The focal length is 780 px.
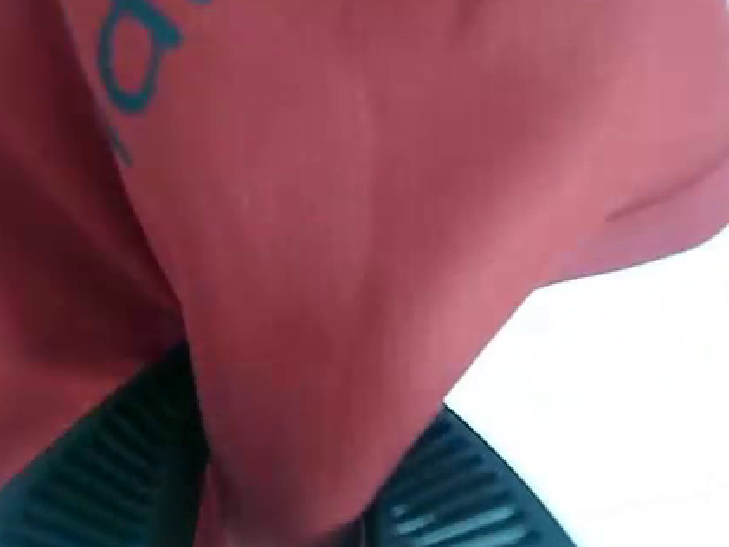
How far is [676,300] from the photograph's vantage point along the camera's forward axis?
19.7 cm

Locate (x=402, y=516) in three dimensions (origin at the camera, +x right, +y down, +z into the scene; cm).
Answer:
(0.4, 2.9, 9.4)

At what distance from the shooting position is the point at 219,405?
0.119 meters

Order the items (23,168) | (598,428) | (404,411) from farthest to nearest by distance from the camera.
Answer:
(598,428) → (23,168) → (404,411)

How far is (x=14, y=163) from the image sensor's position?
0.136 m

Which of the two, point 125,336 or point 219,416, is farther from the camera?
point 125,336

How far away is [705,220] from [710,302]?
21 mm

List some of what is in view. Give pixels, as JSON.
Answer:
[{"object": "red shirt", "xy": [404, 148]}]

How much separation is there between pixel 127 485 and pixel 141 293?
0.174 ft

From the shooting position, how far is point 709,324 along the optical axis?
0.201 metres

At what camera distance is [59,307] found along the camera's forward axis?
142 mm

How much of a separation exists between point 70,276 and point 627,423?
0.435 ft

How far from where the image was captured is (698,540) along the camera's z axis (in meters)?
0.202

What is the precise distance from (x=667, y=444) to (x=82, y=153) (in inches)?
5.99

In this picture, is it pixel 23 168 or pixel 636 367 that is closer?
pixel 23 168

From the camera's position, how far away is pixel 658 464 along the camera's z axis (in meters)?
0.197

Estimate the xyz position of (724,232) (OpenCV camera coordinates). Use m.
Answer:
(0.090, -0.010, 0.201)

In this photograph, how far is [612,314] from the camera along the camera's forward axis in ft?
0.623
